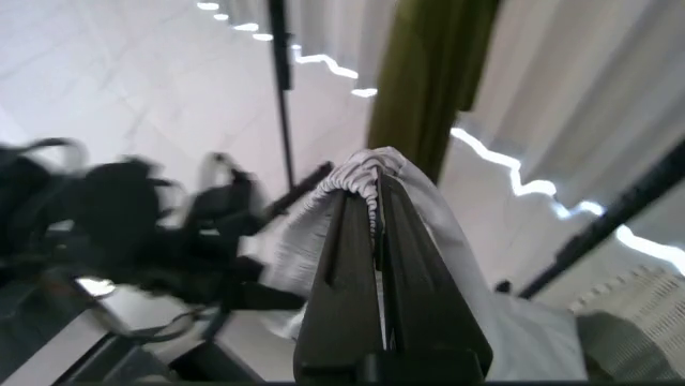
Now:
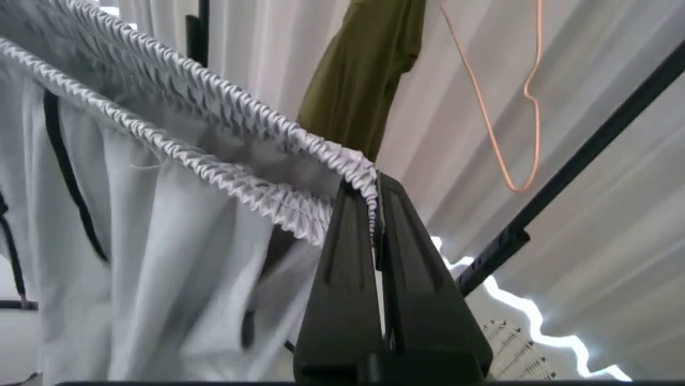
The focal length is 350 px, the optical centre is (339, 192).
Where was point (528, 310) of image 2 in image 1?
[673, 259]
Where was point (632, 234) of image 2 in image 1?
out of view
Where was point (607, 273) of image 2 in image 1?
out of view
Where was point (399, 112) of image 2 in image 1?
[494, 43]
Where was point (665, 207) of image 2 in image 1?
out of view
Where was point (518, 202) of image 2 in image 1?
[660, 128]
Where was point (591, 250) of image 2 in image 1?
out of view
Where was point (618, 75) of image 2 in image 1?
out of view
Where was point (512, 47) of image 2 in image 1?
out of view
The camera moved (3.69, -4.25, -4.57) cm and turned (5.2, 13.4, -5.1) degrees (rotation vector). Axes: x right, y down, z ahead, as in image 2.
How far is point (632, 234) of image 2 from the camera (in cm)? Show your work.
In image 1: out of view, so can't triangulate
Depth by eye ≈ 102.6 cm
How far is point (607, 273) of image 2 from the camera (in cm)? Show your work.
In image 1: out of view, so can't triangulate
Depth by eye ≈ 111.2 cm
